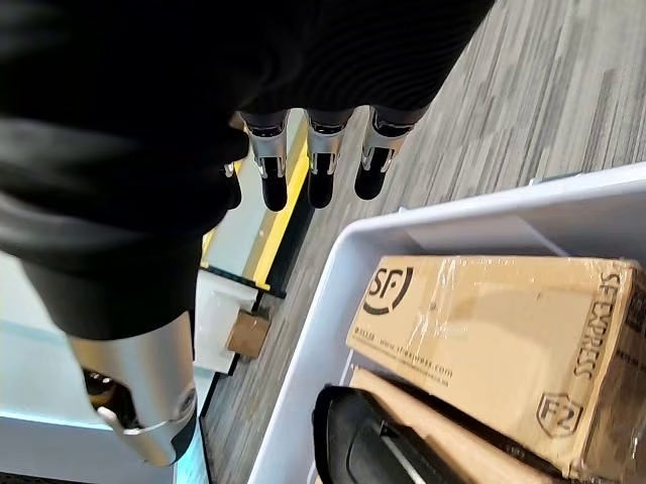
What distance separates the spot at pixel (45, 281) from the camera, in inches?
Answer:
Approximately 2.1 inches.
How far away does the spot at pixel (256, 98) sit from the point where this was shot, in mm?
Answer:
Approximately 83 millimetres.
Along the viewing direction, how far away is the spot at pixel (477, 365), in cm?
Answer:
Approximately 23.7 centimetres.
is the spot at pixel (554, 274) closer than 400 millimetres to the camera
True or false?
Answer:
True.
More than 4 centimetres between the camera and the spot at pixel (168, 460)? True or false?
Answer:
True.
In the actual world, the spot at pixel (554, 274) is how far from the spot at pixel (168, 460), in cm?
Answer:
Approximately 24.2 centimetres.
